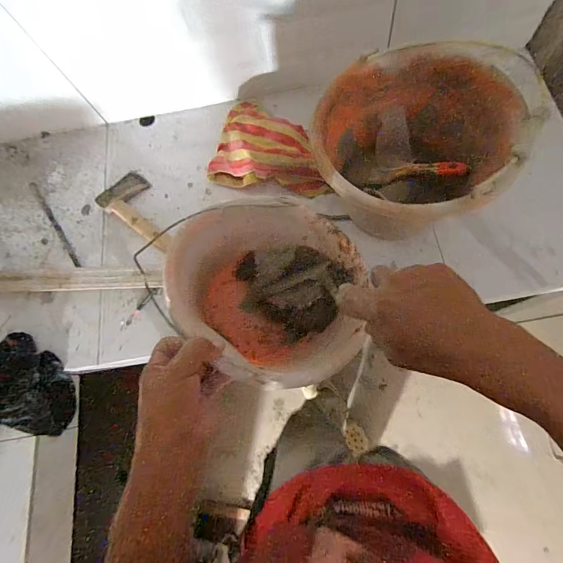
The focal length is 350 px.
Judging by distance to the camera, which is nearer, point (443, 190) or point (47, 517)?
point (443, 190)

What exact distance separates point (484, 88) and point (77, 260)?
2.479 feet

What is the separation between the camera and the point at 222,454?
4.332 ft

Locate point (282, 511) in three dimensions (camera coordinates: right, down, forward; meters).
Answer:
(0.004, 0.284, 0.461)

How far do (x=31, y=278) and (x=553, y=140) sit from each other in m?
0.983

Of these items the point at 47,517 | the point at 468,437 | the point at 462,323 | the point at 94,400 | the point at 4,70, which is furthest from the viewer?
the point at 468,437

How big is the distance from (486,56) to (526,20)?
0.333m

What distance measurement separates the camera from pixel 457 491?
4.087 feet

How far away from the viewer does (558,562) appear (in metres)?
1.165

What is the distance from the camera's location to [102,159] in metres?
0.734

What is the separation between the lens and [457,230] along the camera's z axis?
572 millimetres

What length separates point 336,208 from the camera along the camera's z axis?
0.611 metres

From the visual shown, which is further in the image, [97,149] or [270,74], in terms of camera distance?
[97,149]

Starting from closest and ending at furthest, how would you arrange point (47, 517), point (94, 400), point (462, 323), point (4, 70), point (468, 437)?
point (462, 323)
point (47, 517)
point (94, 400)
point (4, 70)
point (468, 437)

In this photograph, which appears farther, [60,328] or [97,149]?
[97,149]

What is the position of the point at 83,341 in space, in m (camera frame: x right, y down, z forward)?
(-0.336, 0.099, 0.631)

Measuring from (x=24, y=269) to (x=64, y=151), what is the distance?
0.870ft

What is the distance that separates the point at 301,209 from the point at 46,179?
1.952 ft

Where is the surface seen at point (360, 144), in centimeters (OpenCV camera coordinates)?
(13.6, -23.6, 56.3)

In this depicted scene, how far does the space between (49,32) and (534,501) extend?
1.847 m

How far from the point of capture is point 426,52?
0.472 meters

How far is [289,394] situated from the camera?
1.384m

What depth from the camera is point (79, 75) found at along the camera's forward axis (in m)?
0.654
